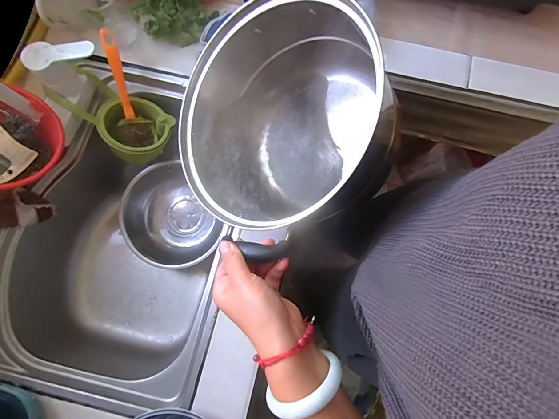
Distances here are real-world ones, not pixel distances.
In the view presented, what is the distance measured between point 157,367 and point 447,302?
0.545 m

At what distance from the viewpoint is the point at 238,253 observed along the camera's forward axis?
11.79 inches

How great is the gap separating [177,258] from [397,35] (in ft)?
2.121

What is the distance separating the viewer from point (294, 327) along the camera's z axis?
26.3 cm

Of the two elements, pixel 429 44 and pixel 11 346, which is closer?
pixel 11 346

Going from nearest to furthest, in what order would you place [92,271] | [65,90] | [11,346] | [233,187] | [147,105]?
1. [233,187]
2. [11,346]
3. [65,90]
4. [147,105]
5. [92,271]

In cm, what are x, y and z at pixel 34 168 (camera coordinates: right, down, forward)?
(-39.5, -6.6, 47.6)

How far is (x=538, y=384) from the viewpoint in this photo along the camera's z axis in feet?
0.470

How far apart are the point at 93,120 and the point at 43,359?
422 millimetres

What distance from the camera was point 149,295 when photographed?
0.674 metres

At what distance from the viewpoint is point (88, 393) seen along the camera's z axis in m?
0.465

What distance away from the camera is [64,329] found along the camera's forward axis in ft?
1.883

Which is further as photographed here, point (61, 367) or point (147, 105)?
point (147, 105)

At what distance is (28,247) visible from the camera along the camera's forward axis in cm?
60.5

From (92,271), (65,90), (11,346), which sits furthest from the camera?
(92,271)

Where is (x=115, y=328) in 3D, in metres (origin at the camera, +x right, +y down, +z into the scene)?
(-0.345, 0.250, 0.622)

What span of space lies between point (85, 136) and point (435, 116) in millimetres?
755

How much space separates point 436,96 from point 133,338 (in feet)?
2.599

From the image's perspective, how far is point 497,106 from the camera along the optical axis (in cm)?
57.5

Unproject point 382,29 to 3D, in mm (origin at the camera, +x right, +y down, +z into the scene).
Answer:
(203, -355, 582)

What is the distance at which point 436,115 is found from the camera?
676mm

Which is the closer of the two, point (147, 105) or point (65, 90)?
point (65, 90)

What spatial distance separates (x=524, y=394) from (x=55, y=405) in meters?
0.593
